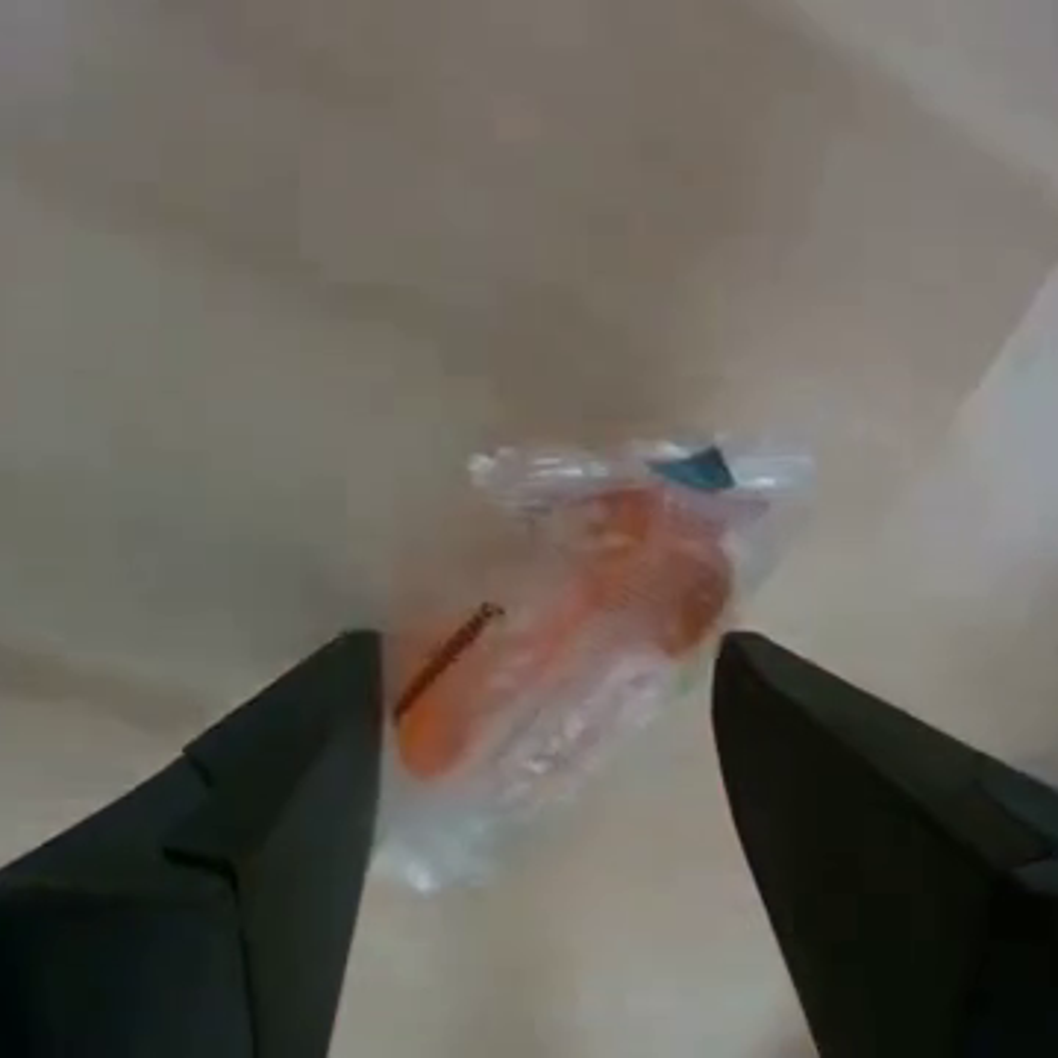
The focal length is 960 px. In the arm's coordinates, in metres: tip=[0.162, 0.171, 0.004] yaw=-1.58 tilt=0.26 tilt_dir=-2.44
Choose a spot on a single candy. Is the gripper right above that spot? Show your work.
Single candy: at (568, 639)
Going straight down, the gripper lands at: (549, 627)
Gap right in the image ~ 0.003 m
Gap up in the image ~ -0.002 m
Image right, in the arm's axes = (cos(yaw), sin(yaw)) = (cos(-1.58), sin(-1.58)) = (-0.009, -1.000)
Image up, in the arm's axes = (-sin(yaw), cos(yaw)) = (1.000, -0.009)
Move = gap right * image right + gap up * image up = 0.003 * (-0.009, -1.000) + (-0.002) * (1.000, -0.009) = (-0.002, -0.003) m
New position = tip + move = (0.162, 0.171) + (-0.002, -0.003) = (0.160, 0.168) m
Distance to move = sqrt((-0.002)**2 + (-0.003)**2) = 0.004 m
Lined up (within 0.02 m)? 0.004 < 0.02, so yes
